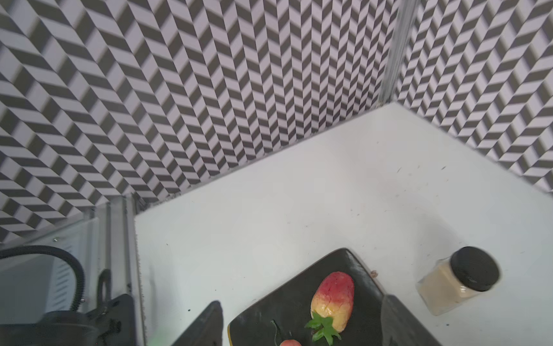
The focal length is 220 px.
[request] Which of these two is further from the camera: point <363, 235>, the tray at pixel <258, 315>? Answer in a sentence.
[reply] Depth comparison of point <363, 235> and the tray at pixel <258, 315>: the farther is point <363, 235>.
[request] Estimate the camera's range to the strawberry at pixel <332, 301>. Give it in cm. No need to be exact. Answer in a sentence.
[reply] The range from the camera to the strawberry at pixel <332, 301> is 26cm.
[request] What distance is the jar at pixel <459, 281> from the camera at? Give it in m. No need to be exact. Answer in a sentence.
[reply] The distance from the camera to the jar at pixel <459, 281> is 0.22m.
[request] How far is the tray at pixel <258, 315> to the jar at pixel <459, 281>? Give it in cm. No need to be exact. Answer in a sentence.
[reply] The tray at pixel <258, 315> and the jar at pixel <459, 281> are 24cm apart.
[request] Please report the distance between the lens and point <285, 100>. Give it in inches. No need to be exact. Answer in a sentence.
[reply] Seen from the camera, point <285, 100> lies at a depth of 21in.
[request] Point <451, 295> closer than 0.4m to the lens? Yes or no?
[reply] Yes.
